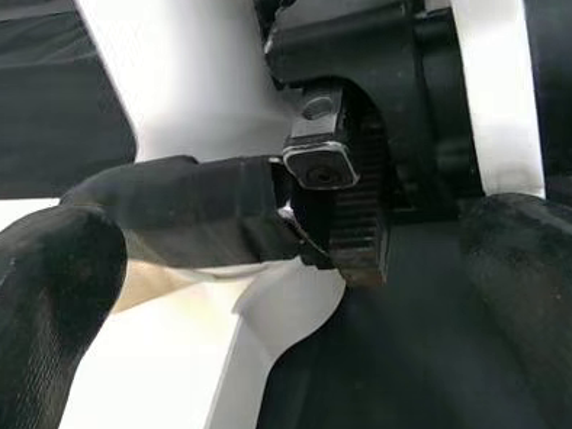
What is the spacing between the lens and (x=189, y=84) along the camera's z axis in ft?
0.388

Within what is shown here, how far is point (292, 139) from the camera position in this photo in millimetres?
103

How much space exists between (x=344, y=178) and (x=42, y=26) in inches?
12.90

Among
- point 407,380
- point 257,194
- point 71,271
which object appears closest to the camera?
point 71,271

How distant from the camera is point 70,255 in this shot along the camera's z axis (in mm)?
77

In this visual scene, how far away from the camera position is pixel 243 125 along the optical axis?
0.409ft

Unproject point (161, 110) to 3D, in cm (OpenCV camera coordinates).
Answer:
(-2.6, -2.2, 12.3)

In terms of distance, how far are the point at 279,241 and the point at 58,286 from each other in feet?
0.155

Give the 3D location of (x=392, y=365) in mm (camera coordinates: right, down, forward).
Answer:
(30, 43, 173)

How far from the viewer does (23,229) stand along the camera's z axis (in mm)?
79

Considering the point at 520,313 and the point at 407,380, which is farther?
the point at 407,380

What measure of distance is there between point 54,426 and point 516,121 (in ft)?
0.269

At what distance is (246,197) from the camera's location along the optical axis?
0.355 ft

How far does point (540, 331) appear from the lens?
7.8 cm

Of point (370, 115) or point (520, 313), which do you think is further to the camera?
point (370, 115)

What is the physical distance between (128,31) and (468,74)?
0.208ft

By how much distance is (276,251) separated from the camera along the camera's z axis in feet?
0.376

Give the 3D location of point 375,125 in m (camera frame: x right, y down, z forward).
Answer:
(0.017, -0.017, 0.115)

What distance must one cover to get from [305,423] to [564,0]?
0.123 m

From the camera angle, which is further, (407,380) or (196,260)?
(407,380)

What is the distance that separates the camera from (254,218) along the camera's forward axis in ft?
0.350

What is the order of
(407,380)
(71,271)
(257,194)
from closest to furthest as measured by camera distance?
(71,271) < (257,194) < (407,380)

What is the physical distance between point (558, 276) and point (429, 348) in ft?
0.345
